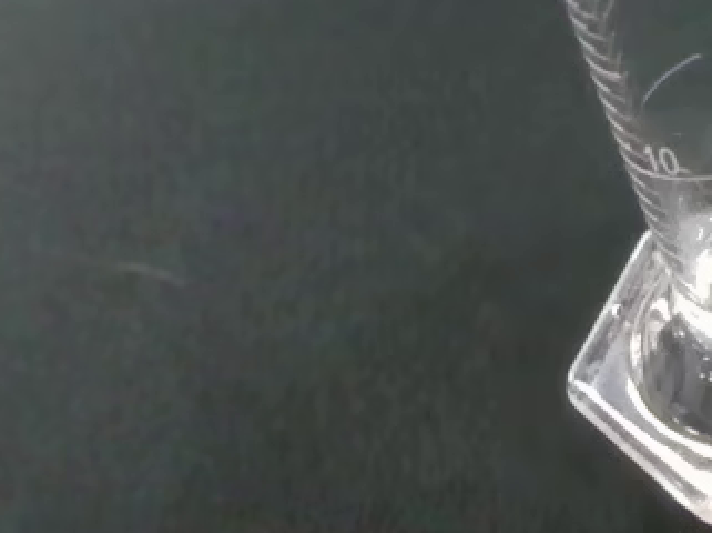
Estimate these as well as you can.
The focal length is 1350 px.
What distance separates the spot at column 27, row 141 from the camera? around 34.7 cm
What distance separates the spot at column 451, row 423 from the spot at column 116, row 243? around 10.6 cm
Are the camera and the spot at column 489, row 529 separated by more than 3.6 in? yes
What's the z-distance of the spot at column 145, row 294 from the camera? around 28.2 cm
